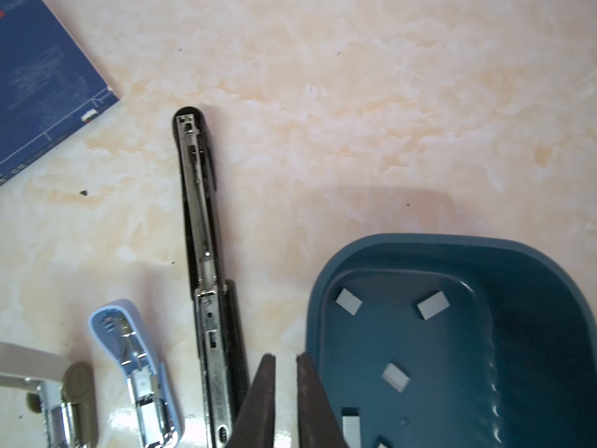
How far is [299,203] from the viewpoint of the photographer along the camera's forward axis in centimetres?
22.4

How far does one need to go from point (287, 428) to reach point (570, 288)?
204 millimetres

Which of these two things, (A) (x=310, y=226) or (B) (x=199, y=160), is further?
(A) (x=310, y=226)

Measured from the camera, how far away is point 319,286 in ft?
0.483

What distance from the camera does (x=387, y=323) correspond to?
0.204 metres

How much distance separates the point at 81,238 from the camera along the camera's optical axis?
0.680 ft

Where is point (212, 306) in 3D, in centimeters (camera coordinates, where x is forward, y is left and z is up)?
(17.7, 6.2, -5.5)

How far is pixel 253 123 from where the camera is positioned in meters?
0.236

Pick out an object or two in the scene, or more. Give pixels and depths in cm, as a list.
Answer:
- dark teal tray [433, 242]: 15.6 cm

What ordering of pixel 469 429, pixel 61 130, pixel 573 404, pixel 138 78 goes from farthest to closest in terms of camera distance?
pixel 138 78 → pixel 61 130 → pixel 469 429 → pixel 573 404

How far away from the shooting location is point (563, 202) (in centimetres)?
23.9

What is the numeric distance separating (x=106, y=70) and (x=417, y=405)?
0.392m

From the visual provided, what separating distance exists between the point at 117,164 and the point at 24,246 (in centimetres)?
10.1

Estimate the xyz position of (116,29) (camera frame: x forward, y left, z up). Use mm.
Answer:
(247, 188, 187)

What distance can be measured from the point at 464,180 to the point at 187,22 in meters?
0.310

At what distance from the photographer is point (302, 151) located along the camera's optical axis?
0.766 ft

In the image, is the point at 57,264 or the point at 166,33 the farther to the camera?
the point at 166,33

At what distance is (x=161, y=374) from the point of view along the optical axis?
18.6 centimetres
